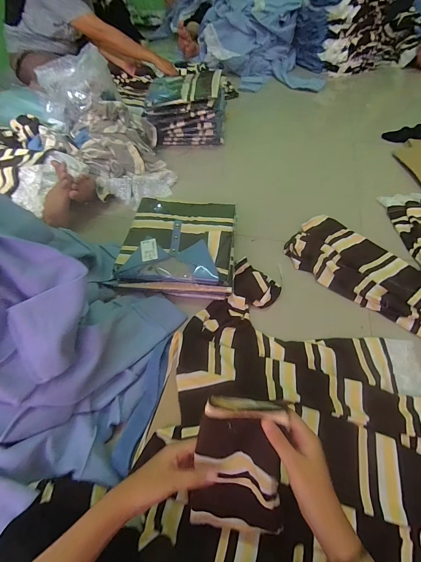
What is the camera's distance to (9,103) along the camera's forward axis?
3.752ft

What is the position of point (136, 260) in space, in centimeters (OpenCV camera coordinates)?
(-17.0, -4.7, 64.3)

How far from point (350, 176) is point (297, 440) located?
3.005 feet

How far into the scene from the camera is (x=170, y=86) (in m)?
1.06

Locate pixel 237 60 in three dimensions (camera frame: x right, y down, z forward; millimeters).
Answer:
(142, -1140, 1437)

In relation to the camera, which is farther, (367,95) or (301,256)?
(367,95)

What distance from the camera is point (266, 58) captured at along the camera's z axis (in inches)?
55.48

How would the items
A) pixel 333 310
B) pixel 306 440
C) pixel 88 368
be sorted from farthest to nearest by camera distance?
pixel 333 310 → pixel 88 368 → pixel 306 440

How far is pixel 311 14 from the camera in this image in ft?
4.45

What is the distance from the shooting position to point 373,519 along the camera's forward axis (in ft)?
1.32

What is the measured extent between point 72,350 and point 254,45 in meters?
1.64

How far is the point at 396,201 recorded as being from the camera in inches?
32.08

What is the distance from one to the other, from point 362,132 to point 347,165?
2.843 feet

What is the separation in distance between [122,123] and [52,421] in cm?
89.7

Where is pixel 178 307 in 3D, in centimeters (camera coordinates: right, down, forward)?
(-7.5, 6.2, 65.5)

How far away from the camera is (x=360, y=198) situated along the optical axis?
2.812ft

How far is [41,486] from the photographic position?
1.384ft

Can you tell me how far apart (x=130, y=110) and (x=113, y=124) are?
0.15 meters

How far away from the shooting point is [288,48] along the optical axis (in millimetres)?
1444

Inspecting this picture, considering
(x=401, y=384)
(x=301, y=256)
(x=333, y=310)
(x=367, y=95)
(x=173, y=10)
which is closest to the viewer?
(x=401, y=384)

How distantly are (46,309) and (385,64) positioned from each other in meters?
1.93

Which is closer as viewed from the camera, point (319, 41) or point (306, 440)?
point (306, 440)

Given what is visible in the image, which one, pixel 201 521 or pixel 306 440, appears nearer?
pixel 306 440
